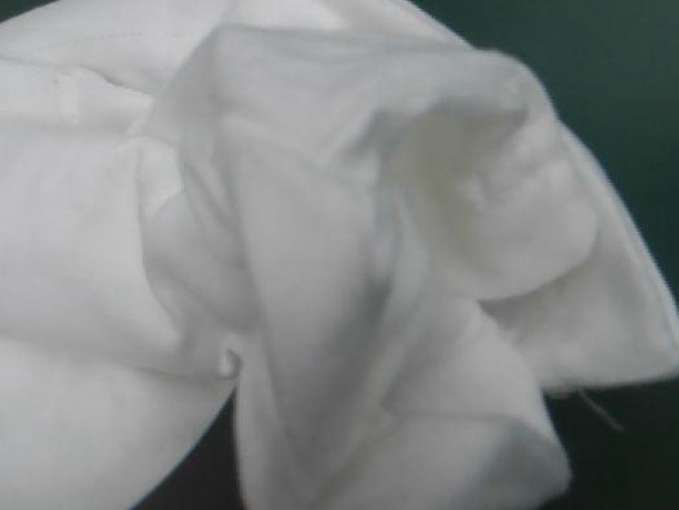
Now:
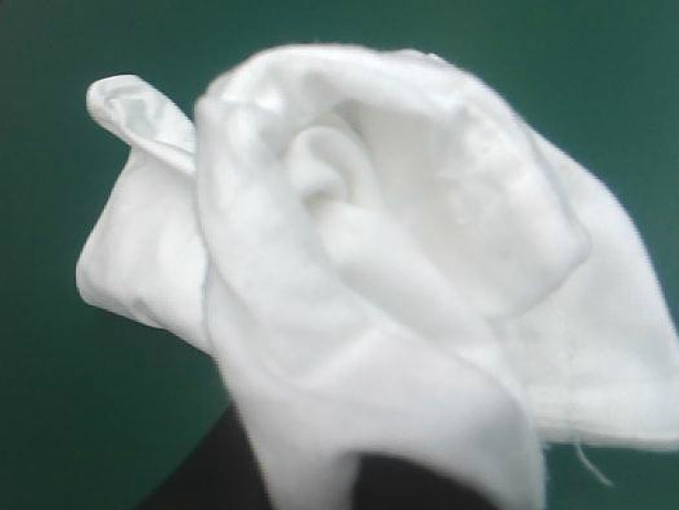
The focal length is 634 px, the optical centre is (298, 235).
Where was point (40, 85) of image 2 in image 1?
out of view
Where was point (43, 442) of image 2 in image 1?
out of view
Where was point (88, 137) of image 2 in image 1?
out of view
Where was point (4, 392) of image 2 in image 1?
out of view
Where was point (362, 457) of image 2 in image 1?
on the gripper
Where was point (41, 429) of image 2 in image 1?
out of view
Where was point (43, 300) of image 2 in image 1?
out of view
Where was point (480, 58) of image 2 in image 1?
out of view
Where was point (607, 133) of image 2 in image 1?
out of view
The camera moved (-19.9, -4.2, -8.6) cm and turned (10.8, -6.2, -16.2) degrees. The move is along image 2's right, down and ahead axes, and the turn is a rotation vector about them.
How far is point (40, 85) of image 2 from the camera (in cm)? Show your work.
Same point in image 1: out of view, so can't triangulate
Depth by eye ≈ 58.4 cm
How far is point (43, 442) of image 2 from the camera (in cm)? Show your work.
Same point in image 1: out of view, so can't triangulate
Depth by eye ≈ 47.5 cm
